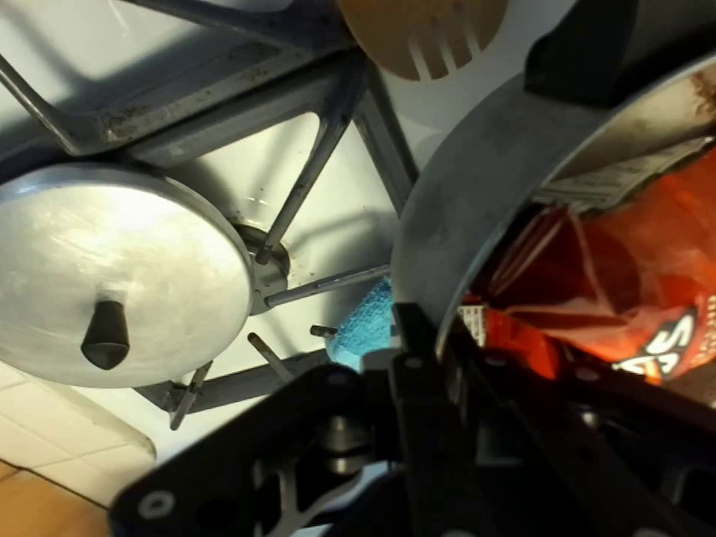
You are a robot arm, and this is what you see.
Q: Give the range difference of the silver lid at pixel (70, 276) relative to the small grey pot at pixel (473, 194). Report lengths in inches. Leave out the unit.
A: 4.6
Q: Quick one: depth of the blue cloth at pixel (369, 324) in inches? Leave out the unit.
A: 12.1
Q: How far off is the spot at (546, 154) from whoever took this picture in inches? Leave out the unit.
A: 5.0
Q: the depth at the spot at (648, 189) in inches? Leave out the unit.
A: 6.4
